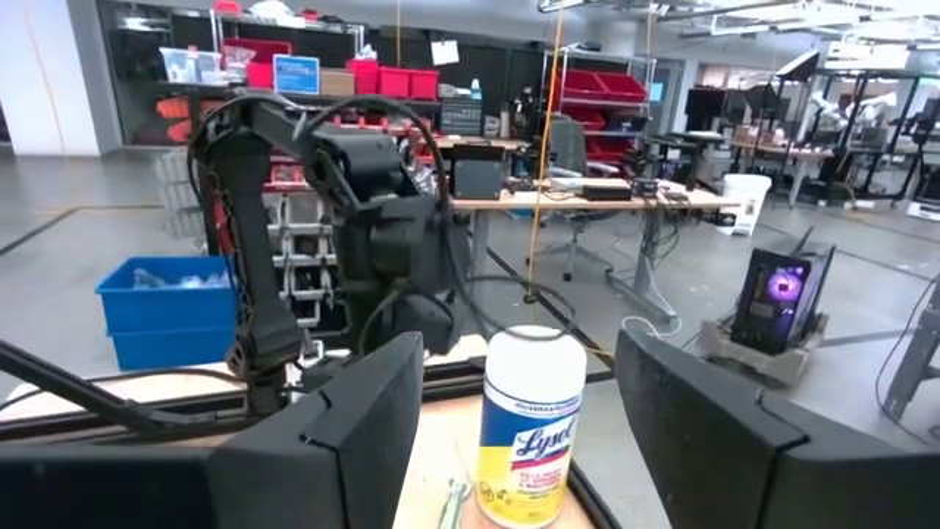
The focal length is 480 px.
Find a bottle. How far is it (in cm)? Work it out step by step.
Pixel: (530, 426)
Endpoints: (480, 423), (574, 432)
Apparent size = √((574 - 480)² + (432 - 423)²) = 94 px
True size ≈ 9.9 cm
Depth = focal length · true size / apparent size = 480 · 9.9 / 94 = 50.6 cm
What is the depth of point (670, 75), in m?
5.391
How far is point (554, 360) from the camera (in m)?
0.487
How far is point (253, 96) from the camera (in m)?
0.492
